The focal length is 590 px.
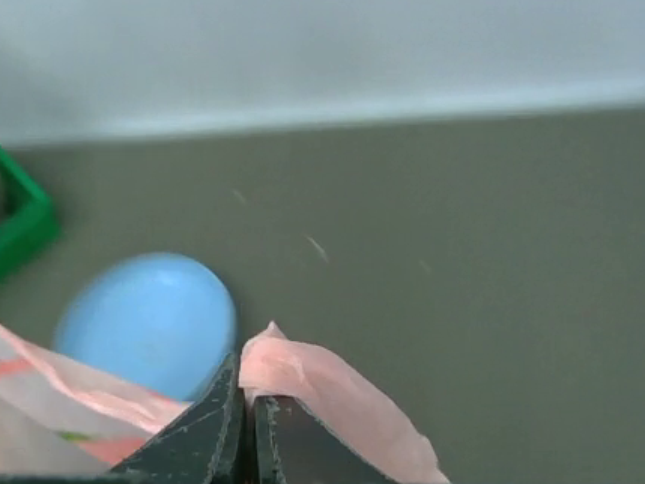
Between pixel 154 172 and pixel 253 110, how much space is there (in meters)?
0.161

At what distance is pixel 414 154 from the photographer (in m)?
0.733

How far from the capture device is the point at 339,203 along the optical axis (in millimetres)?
703

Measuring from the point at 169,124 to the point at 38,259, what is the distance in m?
0.266

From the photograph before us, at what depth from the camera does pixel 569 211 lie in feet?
2.121

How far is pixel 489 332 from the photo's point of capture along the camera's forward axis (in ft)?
1.877

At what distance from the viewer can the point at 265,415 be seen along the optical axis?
0.322 ft

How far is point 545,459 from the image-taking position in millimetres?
494

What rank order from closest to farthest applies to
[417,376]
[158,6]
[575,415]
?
[575,415] < [417,376] < [158,6]

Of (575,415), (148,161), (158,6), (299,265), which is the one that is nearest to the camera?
(575,415)

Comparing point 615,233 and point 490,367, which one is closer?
point 490,367

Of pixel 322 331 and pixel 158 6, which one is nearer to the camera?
pixel 322 331

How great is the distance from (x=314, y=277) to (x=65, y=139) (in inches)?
19.01

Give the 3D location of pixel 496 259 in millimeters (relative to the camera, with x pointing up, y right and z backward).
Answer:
(-19, 177, -622)

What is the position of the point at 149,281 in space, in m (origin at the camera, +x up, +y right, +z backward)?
(-0.046, -0.200, -0.663)

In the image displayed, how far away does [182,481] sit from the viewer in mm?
70

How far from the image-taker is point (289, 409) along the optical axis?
101mm

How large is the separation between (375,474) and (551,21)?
0.716 metres

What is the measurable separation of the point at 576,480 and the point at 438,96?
1.571 ft

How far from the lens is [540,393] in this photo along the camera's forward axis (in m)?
0.530

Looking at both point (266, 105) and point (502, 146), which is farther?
point (266, 105)

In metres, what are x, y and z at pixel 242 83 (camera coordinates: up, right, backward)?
(0.210, -0.107, -0.793)

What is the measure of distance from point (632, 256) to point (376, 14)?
37.8 cm
